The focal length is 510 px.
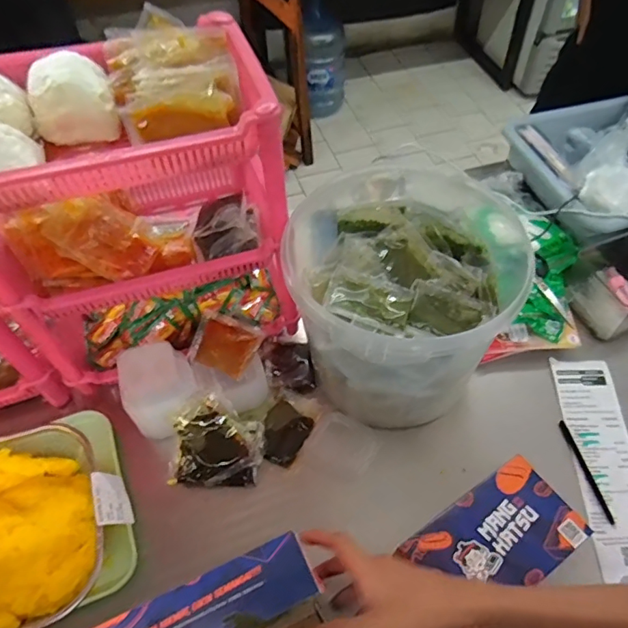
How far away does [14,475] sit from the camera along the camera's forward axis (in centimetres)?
59.3

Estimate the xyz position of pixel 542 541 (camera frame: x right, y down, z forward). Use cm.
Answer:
(23.6, 23.6, 48.8)

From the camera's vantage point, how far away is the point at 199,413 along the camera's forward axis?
60.1cm

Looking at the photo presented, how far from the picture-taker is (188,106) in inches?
19.72

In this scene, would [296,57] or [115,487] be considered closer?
[115,487]

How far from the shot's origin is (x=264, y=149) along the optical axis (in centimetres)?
49.4

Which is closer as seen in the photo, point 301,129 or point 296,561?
point 296,561

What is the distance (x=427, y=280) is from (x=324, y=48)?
220.0 centimetres

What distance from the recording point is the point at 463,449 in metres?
0.66

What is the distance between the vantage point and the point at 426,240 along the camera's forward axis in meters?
0.62

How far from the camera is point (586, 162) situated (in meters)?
0.74

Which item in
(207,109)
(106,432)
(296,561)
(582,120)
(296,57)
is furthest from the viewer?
(296,57)

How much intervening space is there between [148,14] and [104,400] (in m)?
0.44

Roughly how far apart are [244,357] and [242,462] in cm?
12.5

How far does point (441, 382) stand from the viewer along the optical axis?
53.5cm

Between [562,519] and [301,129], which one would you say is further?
[301,129]

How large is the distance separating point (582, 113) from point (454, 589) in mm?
889

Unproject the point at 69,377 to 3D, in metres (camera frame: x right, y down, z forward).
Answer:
(-0.285, 0.078, 0.629)

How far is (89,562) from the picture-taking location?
535 mm

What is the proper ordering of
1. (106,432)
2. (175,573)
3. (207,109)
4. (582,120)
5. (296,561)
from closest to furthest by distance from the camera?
(296,561) < (207,109) < (175,573) < (106,432) < (582,120)

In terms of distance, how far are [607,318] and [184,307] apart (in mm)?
598

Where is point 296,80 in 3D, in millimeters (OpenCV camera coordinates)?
(-60, -951, 2224)

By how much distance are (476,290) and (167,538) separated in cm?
45.0
